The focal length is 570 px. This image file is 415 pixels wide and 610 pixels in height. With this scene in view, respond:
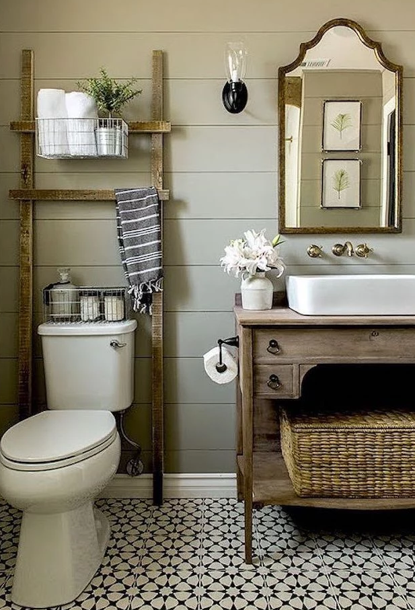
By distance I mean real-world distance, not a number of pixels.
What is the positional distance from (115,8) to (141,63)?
0.26 m

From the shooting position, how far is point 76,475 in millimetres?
1766

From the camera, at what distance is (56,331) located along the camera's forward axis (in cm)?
233

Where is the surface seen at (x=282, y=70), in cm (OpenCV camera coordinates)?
(32, -100, 241)

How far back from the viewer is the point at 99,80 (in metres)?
2.40

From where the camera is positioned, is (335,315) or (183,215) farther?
(183,215)

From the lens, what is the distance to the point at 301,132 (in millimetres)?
2439

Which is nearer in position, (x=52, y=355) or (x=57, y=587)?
(x=57, y=587)

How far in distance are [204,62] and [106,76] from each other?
43cm

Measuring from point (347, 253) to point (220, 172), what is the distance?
655mm

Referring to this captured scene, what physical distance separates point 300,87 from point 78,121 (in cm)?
95

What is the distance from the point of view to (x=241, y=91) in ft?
7.70

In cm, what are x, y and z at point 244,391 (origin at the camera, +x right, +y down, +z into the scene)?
(13, 30, 200)

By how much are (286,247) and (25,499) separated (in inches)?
57.1

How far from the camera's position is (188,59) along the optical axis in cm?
247

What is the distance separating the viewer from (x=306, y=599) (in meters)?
1.82

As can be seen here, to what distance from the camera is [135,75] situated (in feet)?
8.13

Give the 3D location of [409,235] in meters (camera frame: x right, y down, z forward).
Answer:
(0.88, -0.31, 2.49)

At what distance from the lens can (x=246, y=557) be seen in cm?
204

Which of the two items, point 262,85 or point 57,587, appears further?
point 262,85

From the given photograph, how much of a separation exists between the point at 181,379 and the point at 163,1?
166 centimetres
